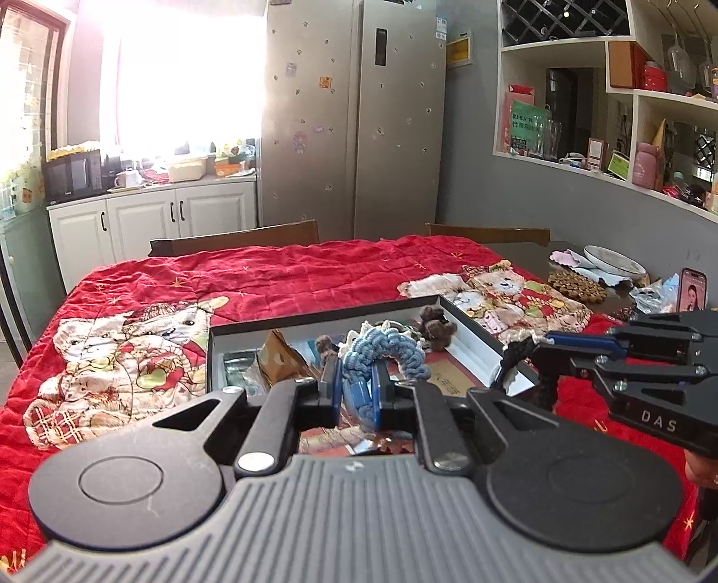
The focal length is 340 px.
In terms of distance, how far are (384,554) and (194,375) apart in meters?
0.37

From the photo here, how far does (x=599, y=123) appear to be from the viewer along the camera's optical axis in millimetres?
1583

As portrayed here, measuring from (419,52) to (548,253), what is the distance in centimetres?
119.8

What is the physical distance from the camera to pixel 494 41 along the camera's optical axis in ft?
3.83

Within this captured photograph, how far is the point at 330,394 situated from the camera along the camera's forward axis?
0.346 feet

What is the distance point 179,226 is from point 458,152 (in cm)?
156.5

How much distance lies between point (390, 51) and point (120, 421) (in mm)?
1695

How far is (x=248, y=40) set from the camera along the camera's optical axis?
1693 millimetres

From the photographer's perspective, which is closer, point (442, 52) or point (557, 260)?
point (557, 260)

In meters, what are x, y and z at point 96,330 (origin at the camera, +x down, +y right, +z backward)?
(0.069, -0.392, -0.391)

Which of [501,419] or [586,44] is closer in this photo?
[501,419]

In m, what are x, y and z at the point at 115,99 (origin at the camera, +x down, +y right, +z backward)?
(-1.260, -1.632, -1.558)

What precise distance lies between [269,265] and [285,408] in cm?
56.9

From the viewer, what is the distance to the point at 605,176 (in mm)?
830

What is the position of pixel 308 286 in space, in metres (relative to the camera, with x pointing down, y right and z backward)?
(0.003, -0.080, -0.565)

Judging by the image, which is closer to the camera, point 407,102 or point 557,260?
point 557,260

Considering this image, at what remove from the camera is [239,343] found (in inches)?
14.99

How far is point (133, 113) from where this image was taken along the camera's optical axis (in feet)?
5.49

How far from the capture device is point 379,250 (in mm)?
744

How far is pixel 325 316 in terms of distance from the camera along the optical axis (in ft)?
1.38

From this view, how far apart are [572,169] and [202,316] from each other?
3.999ft

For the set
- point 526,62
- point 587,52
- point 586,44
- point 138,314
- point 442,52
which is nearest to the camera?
point 138,314

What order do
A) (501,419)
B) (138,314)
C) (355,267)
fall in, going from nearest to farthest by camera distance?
1. (501,419)
2. (138,314)
3. (355,267)
